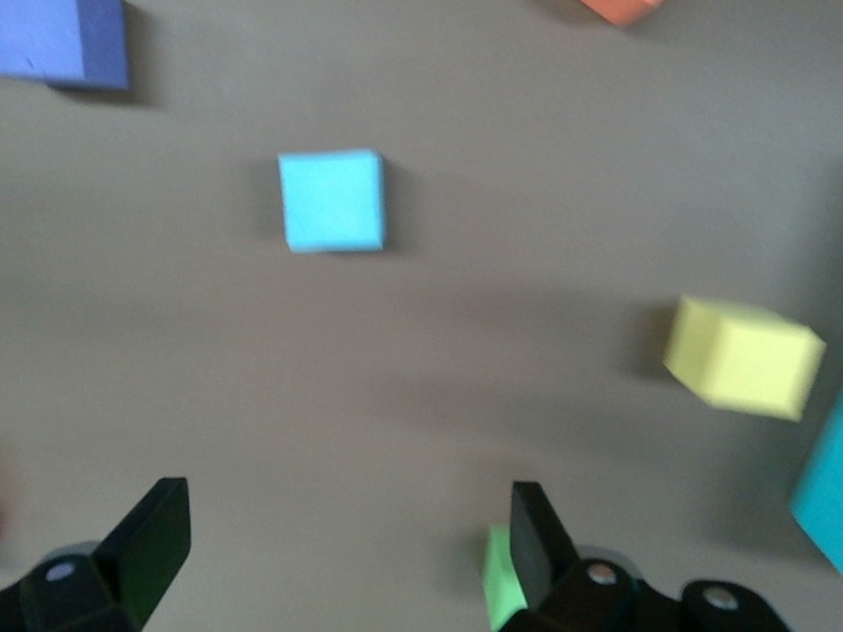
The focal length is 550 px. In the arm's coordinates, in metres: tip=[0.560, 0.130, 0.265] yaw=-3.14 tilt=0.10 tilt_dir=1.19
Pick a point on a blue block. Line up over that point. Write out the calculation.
Blue block: pixel (333, 202)
Where the gripper would land: (387, 295)
Gap right in the image: about -0.033 m
Gap up in the image: about 0.075 m
Image right, in the arm's axes = (cos(yaw), sin(yaw)) = (cos(-3.14), sin(-3.14)) = (-1.000, -0.002)
Image up, in the arm's axes = (-sin(yaw), cos(yaw)) = (0.002, -1.000)
Move = gap right * image right + gap up * image up = -0.033 * (-1.000, -0.002) + 0.075 * (0.002, -1.000) = (0.033, -0.075) m
Goal = tip + move = (0.560, 0.130) + (0.033, -0.075) = (0.593, 0.055) m
Length of the move = sqrt(0.033^2 + (-0.075)^2) = 0.082 m
Already lined up (within 0.02 m)? 0.082 >= 0.02, so no
